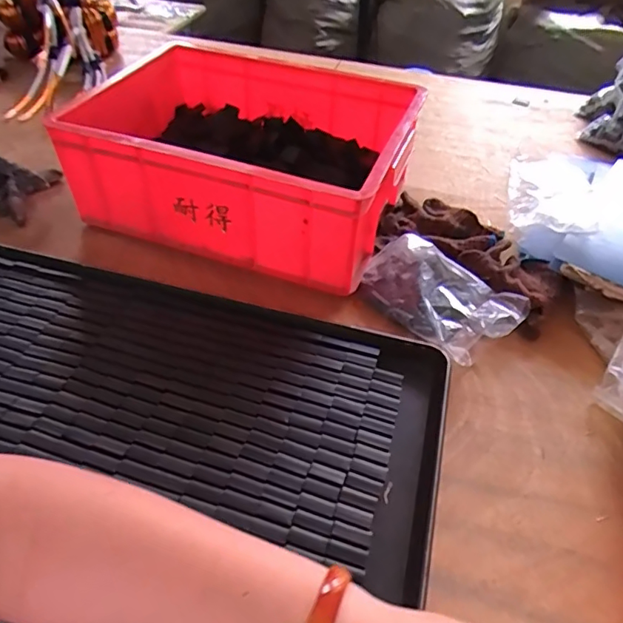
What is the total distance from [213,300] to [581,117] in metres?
0.85

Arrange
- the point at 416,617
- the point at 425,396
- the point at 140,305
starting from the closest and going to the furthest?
1. the point at 416,617
2. the point at 425,396
3. the point at 140,305

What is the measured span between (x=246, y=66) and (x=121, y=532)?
65.9 cm

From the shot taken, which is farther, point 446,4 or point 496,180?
point 446,4

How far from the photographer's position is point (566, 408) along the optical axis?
52.9 centimetres

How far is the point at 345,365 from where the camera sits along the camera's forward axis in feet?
1.76

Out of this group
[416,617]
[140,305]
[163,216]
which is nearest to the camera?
[416,617]

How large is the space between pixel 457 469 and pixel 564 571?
0.370 ft

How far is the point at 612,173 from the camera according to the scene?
773 mm

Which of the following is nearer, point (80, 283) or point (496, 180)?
point (80, 283)

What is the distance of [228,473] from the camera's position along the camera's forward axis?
1.472ft

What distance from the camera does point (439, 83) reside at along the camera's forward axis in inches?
44.69

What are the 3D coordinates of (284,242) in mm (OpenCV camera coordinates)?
(-32, -81, 602)

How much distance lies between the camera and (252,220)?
59.8cm

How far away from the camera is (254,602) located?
26.5 cm

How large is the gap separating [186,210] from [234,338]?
0.598 feet

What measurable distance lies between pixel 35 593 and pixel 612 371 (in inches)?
21.31

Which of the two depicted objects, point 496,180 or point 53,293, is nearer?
point 53,293

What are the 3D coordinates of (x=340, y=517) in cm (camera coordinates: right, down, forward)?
(2.4, 17.1, 42.7)

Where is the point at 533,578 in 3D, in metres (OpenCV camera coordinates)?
(0.179, 0.215, 0.414)

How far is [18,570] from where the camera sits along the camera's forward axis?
0.26 meters

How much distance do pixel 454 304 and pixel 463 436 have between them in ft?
0.50

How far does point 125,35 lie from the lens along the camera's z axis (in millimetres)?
1203
